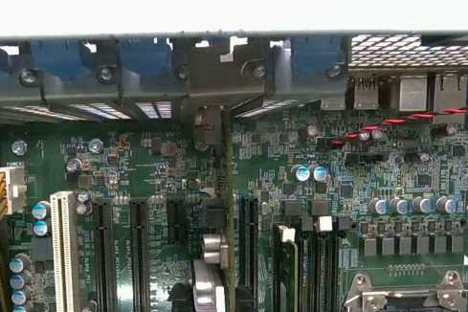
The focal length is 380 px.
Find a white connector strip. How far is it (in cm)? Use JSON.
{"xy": [62, 201], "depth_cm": 19.8}
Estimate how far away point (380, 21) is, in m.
0.060
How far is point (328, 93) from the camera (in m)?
0.105
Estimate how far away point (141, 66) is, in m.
0.090
